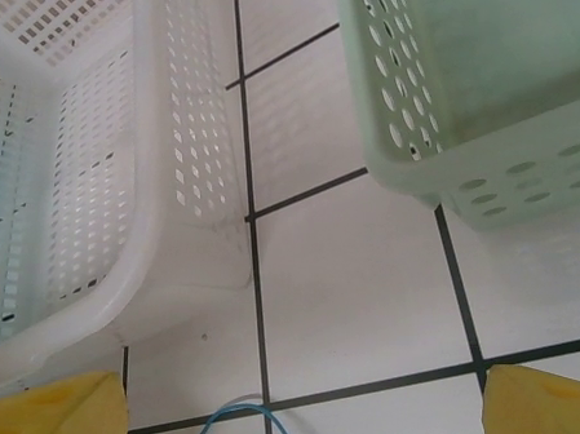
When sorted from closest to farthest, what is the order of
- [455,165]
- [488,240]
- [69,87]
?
[455,165], [488,240], [69,87]

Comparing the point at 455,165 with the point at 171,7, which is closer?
the point at 455,165

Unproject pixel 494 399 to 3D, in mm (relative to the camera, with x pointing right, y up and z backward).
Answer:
(36, -32, -90)

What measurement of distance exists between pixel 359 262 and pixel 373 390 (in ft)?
0.185

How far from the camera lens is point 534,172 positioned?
156 mm

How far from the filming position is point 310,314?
0.242 meters

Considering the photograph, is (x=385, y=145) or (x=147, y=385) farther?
(x=147, y=385)

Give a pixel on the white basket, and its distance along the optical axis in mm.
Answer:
(158, 125), 182 mm

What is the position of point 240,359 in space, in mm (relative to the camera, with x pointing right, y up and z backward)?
(-24, -71, -256)

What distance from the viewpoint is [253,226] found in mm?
281

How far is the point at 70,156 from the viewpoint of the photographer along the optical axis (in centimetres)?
41.2

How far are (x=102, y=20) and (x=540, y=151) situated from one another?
0.404m

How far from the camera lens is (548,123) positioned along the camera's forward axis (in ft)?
0.416

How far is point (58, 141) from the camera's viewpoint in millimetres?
434

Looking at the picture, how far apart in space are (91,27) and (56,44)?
0.128 feet

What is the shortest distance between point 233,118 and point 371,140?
181mm

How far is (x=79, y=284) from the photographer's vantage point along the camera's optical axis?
34.6cm

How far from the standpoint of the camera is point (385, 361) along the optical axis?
0.214 meters
